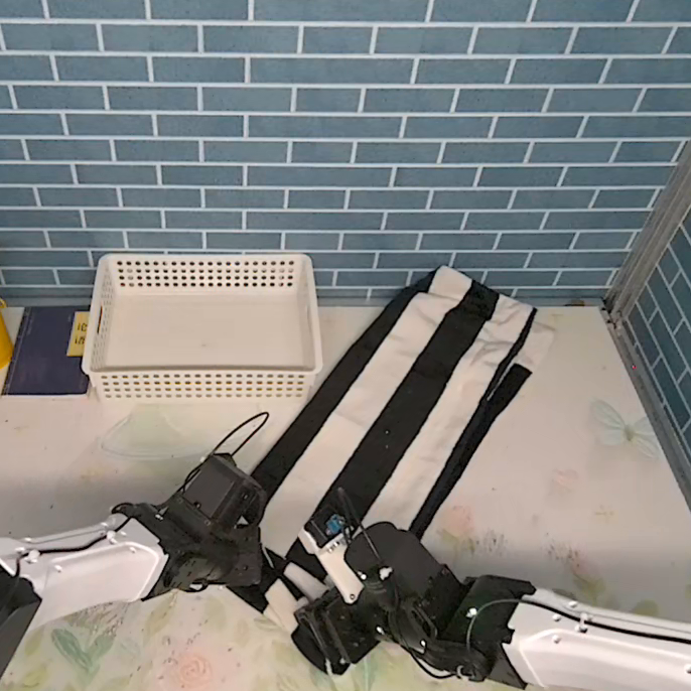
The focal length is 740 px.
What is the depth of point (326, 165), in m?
1.06
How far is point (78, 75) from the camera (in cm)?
96.1
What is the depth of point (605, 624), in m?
0.55
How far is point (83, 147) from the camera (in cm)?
104.6
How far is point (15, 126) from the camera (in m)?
1.01
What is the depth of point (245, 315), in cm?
121.8
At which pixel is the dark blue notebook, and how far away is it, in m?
(42, 363), 1.132 m
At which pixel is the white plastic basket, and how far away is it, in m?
(157, 325), 1.203 m
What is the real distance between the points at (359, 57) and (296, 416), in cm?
48.9
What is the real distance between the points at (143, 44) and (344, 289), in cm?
51.6
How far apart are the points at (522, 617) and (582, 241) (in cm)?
78.4
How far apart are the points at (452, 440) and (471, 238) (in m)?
0.34
